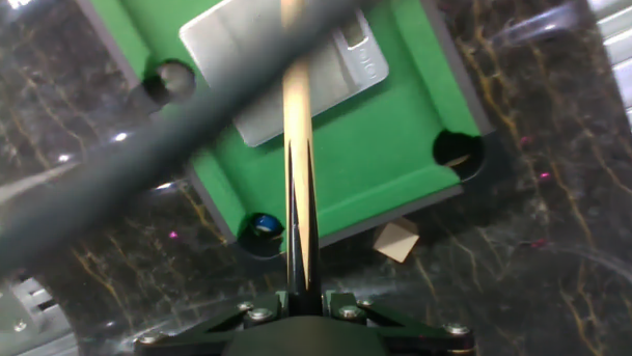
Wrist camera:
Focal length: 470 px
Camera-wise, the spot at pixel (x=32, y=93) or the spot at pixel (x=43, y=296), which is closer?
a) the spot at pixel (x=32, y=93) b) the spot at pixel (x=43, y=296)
a
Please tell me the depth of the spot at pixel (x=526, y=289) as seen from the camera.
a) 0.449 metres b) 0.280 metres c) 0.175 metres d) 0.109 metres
a
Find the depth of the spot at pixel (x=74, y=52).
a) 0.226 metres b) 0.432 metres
b
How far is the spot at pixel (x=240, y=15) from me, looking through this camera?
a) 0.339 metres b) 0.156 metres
a
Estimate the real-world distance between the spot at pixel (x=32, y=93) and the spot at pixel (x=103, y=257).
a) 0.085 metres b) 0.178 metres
b
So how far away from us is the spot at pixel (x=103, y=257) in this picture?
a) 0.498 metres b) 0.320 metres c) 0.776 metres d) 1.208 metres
a
